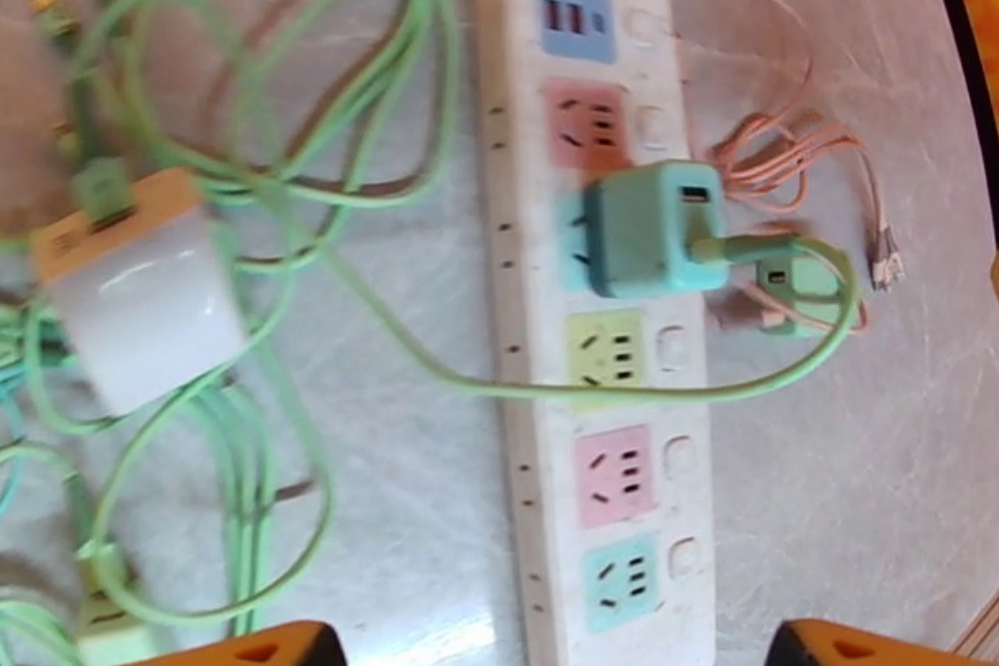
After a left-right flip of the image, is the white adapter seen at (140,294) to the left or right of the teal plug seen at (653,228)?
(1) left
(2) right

2

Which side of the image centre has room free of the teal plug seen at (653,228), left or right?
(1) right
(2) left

2

